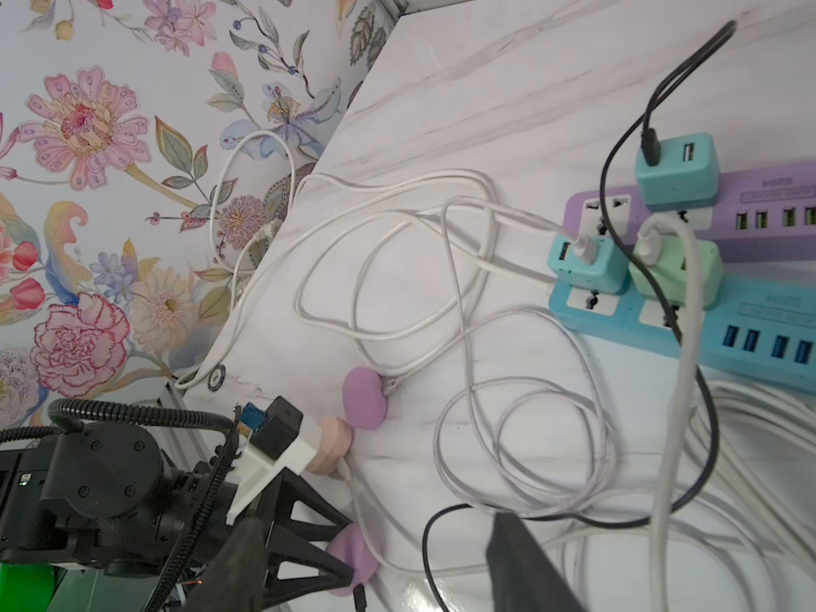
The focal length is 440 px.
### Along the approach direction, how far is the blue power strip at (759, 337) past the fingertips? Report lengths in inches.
6.1 in.

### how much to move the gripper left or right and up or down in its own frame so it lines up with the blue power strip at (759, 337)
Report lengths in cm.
Right by 22.4 cm and down by 4.3 cm.

